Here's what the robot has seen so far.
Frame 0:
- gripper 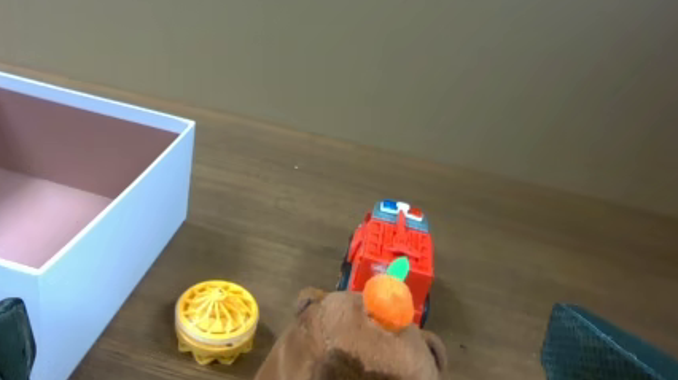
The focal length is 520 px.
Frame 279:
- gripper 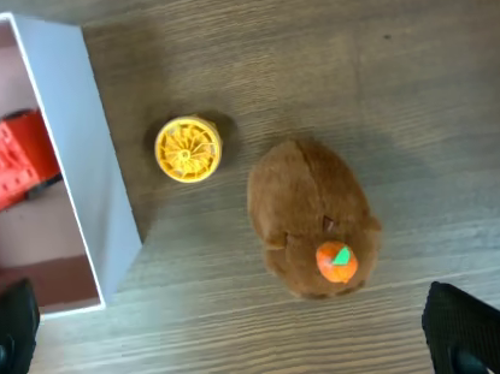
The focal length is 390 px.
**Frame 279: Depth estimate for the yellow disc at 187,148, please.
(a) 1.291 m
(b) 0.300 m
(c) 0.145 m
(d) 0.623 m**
b

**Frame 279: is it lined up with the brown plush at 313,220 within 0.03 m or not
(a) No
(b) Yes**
a

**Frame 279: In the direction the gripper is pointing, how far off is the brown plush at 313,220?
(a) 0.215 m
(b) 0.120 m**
b

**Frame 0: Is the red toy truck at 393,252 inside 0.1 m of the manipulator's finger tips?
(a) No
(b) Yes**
a

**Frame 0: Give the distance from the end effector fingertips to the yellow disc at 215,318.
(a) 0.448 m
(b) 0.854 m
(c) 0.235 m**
c

